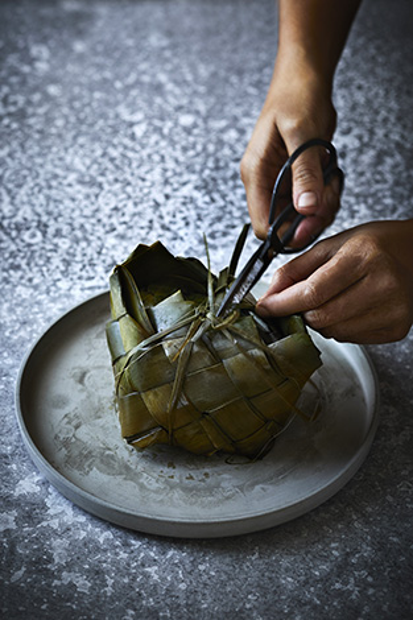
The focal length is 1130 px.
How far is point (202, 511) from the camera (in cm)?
86.4
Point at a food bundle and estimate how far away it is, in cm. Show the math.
Position in the image: (199, 358)
Endpoints: (112, 276), (279, 432)
Apparent size = sqrt((279 - 112)^2 + (432 - 276)^2) = 229 px
Real size ≈ 17.7 cm
Depth = focal length * real size / apparent size = 1130 * 17.7 / 229 = 87.3 cm
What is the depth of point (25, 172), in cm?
128.4
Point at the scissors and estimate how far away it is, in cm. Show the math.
Position in the image: (275, 227)
Endpoints: (223, 315), (330, 143)
Apparent size = sqrt((330 - 223)^2 + (315 - 143)^2) = 203 px
Real size ≈ 16.6 cm
Depth = focal length * real size / apparent size = 1130 * 16.6 / 203 = 92.4 cm
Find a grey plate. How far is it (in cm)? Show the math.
Position in the image: (176, 475)
Endpoints: (17, 417), (360, 462)
Apparent size = sqrt((360 - 17)^2 + (462 - 417)^2) = 346 px
Real size ≈ 27.7 cm
Depth = focal length * real size / apparent size = 1130 * 27.7 / 346 = 90.5 cm
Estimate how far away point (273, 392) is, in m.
0.877
